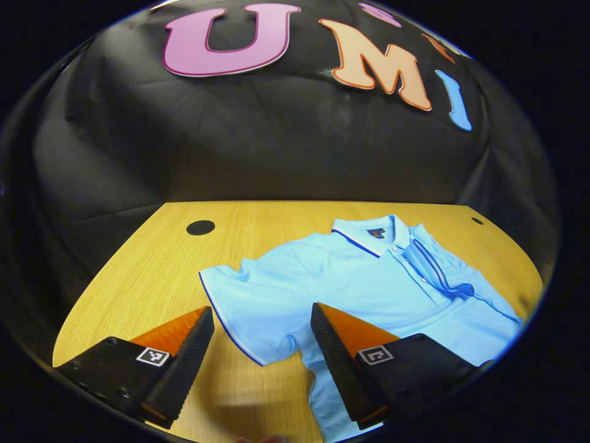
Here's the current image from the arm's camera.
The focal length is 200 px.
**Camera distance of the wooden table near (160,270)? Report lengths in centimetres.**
21.1 centimetres

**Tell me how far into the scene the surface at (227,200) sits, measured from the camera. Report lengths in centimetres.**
43.6 centimetres

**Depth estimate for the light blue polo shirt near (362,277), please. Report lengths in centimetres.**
24.3 centimetres

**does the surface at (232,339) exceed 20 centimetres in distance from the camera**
no

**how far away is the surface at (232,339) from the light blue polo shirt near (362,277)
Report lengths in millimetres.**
181 millimetres

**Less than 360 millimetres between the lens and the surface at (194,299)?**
yes

